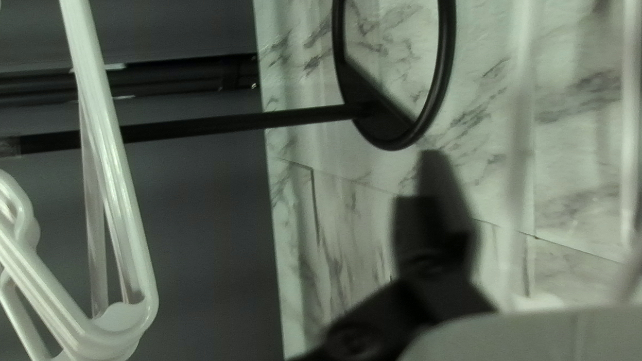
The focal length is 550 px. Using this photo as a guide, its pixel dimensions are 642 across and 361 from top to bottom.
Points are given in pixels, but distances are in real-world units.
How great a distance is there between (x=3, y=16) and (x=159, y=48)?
0.181 metres

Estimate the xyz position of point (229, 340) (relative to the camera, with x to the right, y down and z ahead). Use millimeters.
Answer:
(-134, 234, 819)

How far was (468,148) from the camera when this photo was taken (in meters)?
0.313

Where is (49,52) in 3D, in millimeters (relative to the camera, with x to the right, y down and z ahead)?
(-334, -157, 698)

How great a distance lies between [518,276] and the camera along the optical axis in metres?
0.287

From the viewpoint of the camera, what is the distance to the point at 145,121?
75.8cm

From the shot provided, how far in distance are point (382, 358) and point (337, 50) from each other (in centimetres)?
37.6

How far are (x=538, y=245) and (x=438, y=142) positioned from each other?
94 mm

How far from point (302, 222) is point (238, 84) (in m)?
0.279

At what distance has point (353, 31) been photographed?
0.429m

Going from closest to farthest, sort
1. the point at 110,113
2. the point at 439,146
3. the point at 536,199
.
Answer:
the point at 110,113 < the point at 536,199 < the point at 439,146

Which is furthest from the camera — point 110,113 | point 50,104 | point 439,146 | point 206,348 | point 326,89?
point 206,348

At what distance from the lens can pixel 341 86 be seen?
0.447 meters

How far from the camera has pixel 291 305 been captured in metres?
0.686

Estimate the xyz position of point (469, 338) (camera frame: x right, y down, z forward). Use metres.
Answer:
(0.021, 0.022, 0.079)

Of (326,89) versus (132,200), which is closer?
(132,200)

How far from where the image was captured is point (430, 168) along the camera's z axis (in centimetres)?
14.1

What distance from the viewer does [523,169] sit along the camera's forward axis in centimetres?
27.4

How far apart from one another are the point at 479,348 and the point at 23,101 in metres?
0.740

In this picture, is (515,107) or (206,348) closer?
(515,107)

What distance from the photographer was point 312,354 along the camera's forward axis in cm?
10.4

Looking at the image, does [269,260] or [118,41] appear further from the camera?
[269,260]

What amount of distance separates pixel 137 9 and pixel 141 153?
0.607 feet
